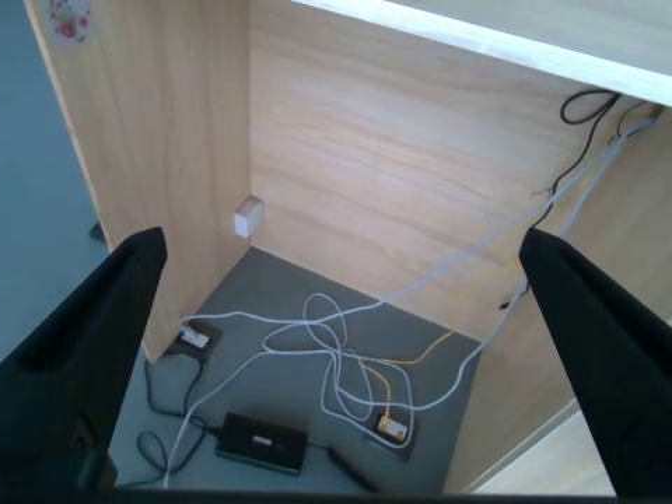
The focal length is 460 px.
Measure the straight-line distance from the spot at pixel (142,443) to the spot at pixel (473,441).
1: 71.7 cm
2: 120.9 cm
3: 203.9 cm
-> 1
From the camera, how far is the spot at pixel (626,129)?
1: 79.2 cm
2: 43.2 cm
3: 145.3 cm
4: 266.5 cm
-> 1
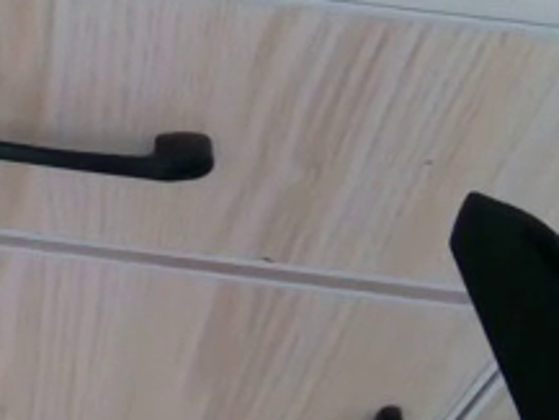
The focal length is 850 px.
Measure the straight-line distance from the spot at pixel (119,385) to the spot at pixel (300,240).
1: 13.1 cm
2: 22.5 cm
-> 1
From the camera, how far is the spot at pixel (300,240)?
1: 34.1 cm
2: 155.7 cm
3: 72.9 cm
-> 1
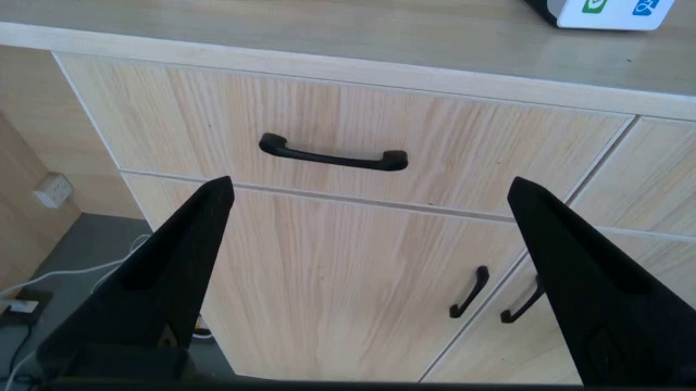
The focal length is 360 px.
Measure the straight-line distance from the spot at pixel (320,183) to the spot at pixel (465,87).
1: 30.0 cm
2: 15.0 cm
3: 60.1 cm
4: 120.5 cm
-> 2
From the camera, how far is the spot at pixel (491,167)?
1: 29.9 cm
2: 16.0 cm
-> 1
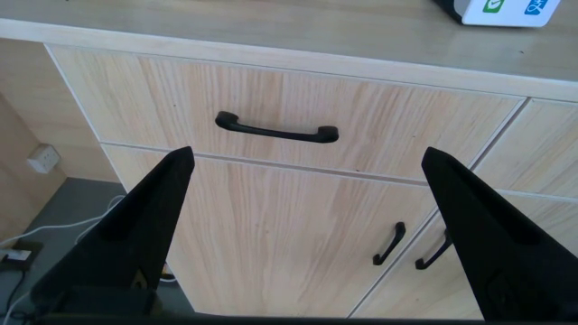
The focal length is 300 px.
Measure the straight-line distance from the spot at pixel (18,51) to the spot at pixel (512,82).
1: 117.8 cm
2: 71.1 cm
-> 1
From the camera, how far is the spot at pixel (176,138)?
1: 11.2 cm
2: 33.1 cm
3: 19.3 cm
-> 2
